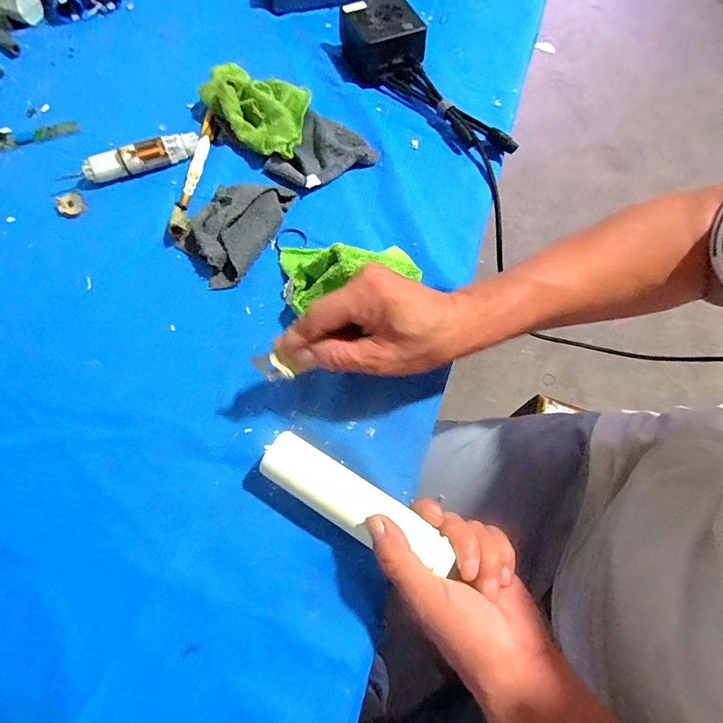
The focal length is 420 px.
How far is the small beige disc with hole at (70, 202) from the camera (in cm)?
41.2
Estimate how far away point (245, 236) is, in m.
0.380
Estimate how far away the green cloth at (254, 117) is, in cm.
44.2
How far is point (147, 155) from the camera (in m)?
0.411
